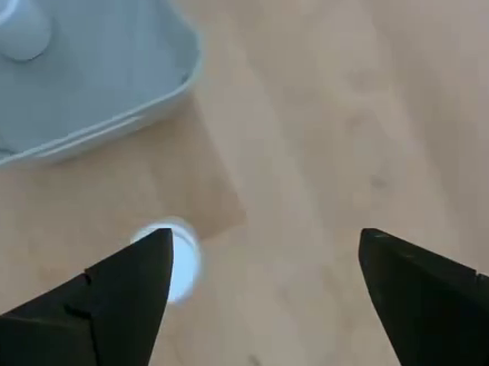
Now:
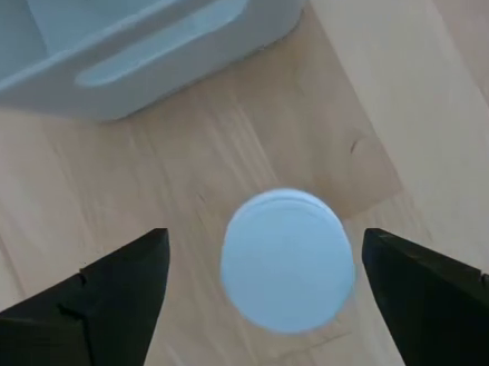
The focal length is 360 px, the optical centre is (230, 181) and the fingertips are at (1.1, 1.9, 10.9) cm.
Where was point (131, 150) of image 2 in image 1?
[57, 190]
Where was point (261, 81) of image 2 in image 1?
[154, 144]
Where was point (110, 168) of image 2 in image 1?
[40, 202]
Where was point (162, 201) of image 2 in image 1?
[81, 226]
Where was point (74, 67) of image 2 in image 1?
[36, 154]
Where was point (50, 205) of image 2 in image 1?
out of view
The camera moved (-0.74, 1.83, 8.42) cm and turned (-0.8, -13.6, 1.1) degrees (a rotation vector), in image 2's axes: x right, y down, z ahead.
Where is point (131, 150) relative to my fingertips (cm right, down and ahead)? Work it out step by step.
Match in image 1: (57, 190)
Lens distortion: small
Corrected for the turn = (57, 190) rotated by (0.8, 13.6, -1.1) degrees = (153, 187)
Parallax in y = 187 − 150 = 37 px
Pixels from centre = 187 − 181 = 6 px
Depth = (focal length × move down − pixels from centre × move ahead) ÷ parallax = (360 × 1.83 − 6 × 8.42) ÷ 37 = (658.8 − 50.52) ÷ 37 = 608.28 ÷ 37 = 16.4 cm
Right of the camera = (x − centre x) × depth ÷ focal length = (131 − 230) × 16.4 ÷ 360 = -4.5 cm
Down from the camera = (y − centre y) × depth ÷ focal length = (150 − 181) × 16.4 ÷ 360 = -1.4 cm
Offset = (right, down, depth) − fingertips = (-4.5, -1.4, 16.4) − (1.1, 1.9, 10.9) = (-5.6, -3.3, 5.5) cm
Between the fingers? no
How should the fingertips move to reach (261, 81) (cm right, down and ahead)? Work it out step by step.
Match in image 1: (154, 144)
Lens distortion: small
Corrected for the turn = (154, 144) rotated by (0.8, 13.6, -1.1) degrees = (240, 140)
Parallax in y = 140 − 81 = 59 px
Pixels from centre = 140 − 181 = -41 px
Depth = (focal length × move down − pixels from centre × move ahead) ÷ parallax = (360 × 1.83 − (-41) × 8.42) ÷ 59 = (658.8 − (-345.22)) ÷ 59 = 1004.02 ÷ 59 = 17.0 cm
Right of the camera = (x − centre x) × depth ÷ focal length = (261 − 230) × 17.0 ÷ 360 = 1.5 cm
Down from the camera = (y − centre y) × depth ÷ focal length = (81 − 181) × 17.0 ÷ 360 = -4.7 cm
Offset = (right, down, depth) − fingertips = (1.5, -4.7, 17.0) − (1.1, 1.9, 10.9) = (0.4, -6.6, 6.1) cm
Between the fingers? no
